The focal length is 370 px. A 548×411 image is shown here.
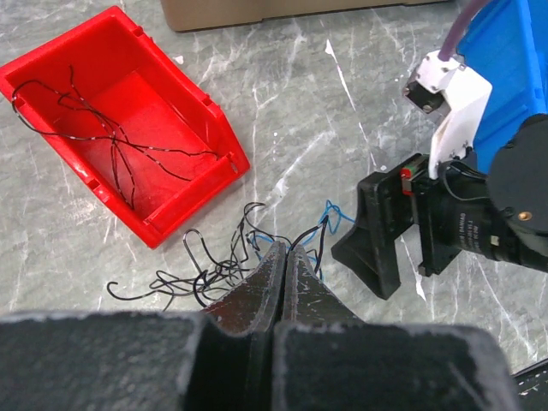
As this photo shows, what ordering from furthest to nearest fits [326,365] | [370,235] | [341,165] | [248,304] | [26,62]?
1. [341,165]
2. [26,62]
3. [370,235]
4. [248,304]
5. [326,365]

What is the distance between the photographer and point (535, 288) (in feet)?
1.30

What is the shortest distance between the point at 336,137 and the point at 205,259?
0.643 ft

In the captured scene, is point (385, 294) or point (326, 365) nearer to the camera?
point (326, 365)

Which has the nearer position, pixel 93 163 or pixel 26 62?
pixel 26 62

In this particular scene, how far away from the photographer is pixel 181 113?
1.288ft

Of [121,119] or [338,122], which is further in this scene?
[338,122]

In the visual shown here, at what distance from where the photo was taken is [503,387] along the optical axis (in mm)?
29

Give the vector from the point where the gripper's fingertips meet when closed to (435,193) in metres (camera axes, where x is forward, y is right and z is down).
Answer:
(0.100, 0.106, -0.026)

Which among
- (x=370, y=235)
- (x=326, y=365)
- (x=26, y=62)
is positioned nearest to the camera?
(x=326, y=365)

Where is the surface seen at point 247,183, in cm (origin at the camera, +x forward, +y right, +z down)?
(39.1, -2.7, -2.3)

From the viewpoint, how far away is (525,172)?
16.0 cm

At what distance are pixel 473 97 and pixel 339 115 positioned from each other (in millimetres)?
206

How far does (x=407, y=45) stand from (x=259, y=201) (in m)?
0.29

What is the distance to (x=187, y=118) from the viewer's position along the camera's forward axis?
0.38 m

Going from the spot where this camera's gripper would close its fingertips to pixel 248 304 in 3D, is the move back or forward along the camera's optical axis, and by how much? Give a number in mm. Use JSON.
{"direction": "back", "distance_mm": 63}

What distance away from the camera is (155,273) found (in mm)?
357

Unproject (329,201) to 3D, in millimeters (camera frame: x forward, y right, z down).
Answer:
(396, 60, -4)

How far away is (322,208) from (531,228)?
0.817 ft

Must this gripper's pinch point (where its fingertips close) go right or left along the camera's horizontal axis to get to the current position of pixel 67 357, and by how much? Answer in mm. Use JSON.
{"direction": "left", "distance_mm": 25}

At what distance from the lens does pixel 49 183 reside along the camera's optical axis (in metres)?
0.37

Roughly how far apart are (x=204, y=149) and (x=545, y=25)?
461 mm

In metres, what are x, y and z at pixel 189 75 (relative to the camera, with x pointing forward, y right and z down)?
(0.417, -0.092, -0.143)

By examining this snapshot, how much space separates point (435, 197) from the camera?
9.82 inches

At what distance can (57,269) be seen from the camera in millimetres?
349

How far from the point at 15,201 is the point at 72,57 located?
0.14 metres

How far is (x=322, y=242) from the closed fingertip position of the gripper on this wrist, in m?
0.24
